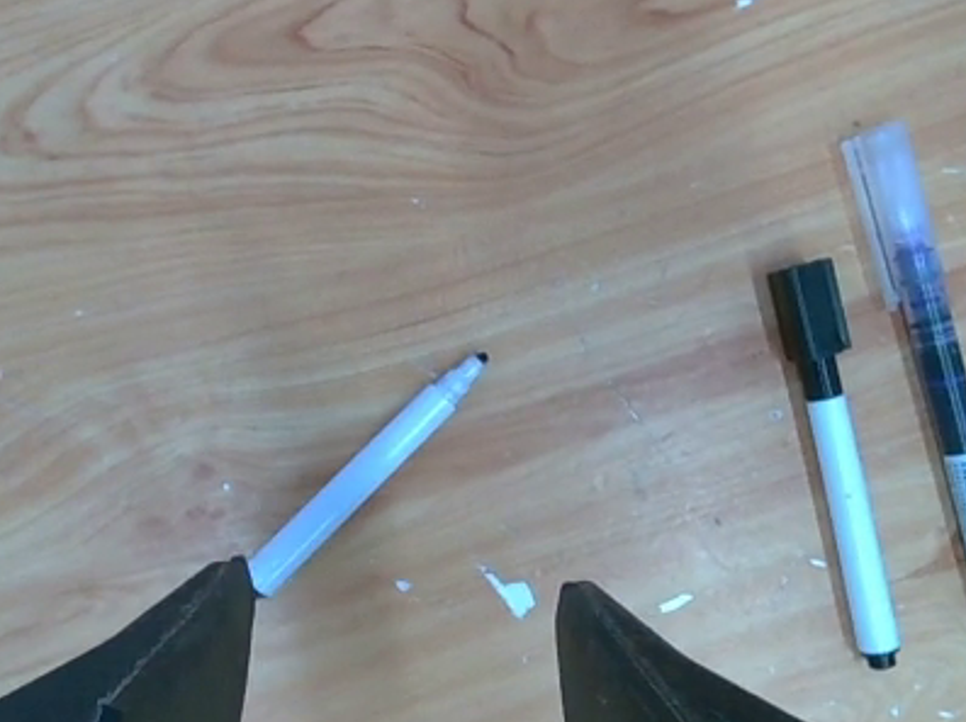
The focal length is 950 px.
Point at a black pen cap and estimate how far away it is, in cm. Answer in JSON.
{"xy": [813, 329], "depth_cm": 22.6}
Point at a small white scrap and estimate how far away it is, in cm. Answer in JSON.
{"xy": [517, 594], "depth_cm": 24.4}
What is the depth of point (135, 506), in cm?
24.1
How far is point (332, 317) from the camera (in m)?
0.24
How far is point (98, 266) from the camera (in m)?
0.23
